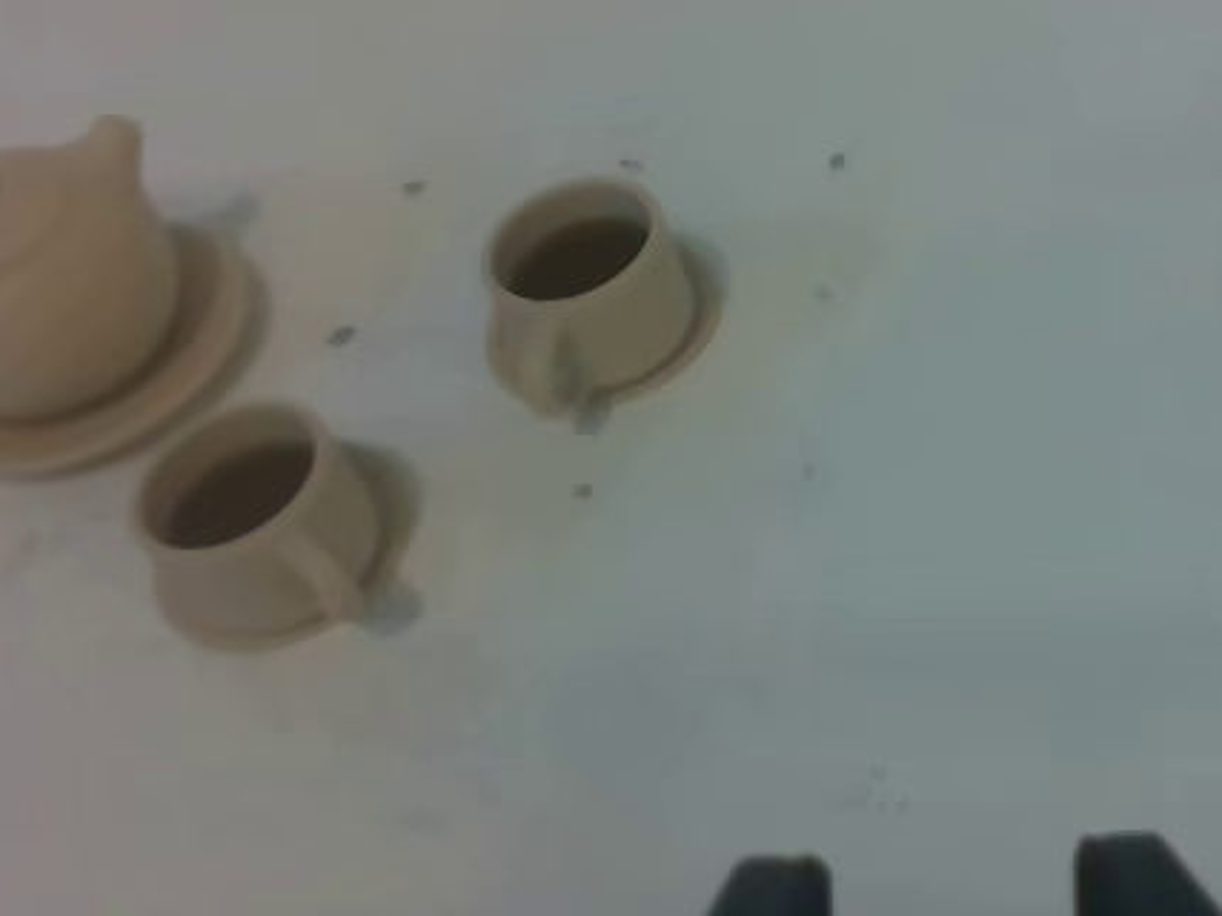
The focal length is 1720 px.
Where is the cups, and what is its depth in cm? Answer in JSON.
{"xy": [238, 525], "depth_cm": 48.9}
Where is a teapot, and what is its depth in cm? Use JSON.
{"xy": [52, 267], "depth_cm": 52.2}
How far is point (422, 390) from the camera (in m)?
0.550
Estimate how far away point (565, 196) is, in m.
0.528
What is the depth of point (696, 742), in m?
0.444
